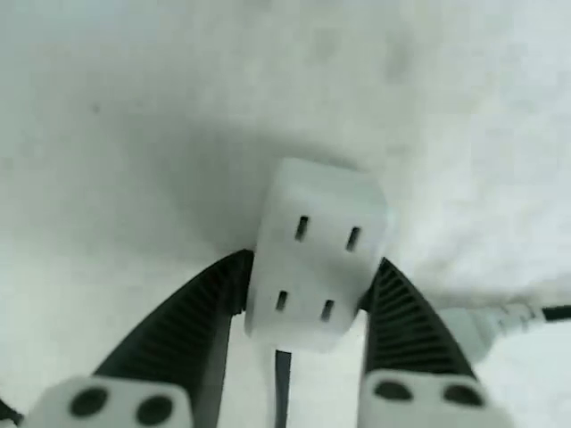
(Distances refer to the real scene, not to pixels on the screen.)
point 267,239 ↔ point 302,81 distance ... 0.040 m
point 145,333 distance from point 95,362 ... 0.067 m
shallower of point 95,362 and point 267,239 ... point 267,239
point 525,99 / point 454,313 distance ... 0.068 m
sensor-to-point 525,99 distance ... 0.100 m
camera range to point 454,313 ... 0.130 m
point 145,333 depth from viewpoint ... 0.090 m
